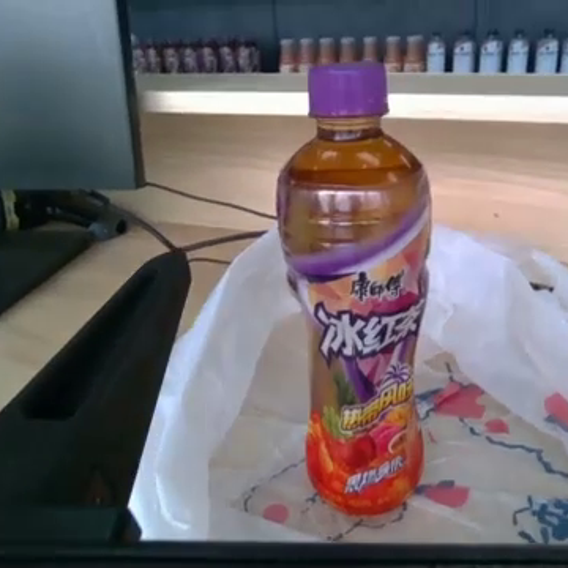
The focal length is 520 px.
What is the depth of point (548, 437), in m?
0.319
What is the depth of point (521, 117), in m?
0.372
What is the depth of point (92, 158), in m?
0.444
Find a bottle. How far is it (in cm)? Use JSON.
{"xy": [352, 180], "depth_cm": 19.1}
